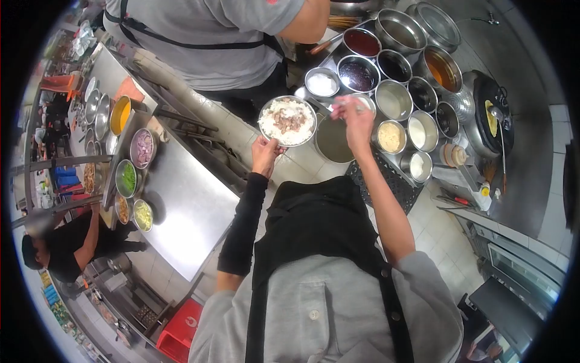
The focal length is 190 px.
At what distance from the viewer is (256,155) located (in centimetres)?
48.5

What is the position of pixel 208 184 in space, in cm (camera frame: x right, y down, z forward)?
(-32.9, -0.6, 65.4)

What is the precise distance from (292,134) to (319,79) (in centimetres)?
26.3

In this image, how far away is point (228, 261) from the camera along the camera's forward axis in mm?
412

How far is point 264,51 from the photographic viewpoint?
508 millimetres

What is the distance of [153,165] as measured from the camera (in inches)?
26.03

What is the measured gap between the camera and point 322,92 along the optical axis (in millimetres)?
588

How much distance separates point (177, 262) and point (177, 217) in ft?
0.843

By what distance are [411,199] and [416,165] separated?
1.068 m

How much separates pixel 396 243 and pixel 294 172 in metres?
1.201

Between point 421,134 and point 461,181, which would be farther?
point 461,181

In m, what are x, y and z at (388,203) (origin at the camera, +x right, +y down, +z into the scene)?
(0.212, 0.038, 0.383)

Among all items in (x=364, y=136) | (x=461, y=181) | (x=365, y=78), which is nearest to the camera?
(x=364, y=136)

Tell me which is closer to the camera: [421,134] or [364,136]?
[364,136]

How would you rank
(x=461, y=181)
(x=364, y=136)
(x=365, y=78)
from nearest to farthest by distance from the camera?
1. (x=364, y=136)
2. (x=365, y=78)
3. (x=461, y=181)

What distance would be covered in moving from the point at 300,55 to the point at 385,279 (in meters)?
1.235

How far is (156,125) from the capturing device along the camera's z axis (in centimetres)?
61.3

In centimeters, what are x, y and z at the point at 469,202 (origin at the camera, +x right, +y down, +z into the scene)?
(117.8, 11.0, 82.6)

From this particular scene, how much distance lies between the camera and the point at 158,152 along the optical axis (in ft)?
2.130

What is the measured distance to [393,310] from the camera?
17.0 centimetres

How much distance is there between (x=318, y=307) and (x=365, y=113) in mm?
390

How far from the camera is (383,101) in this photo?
579 mm
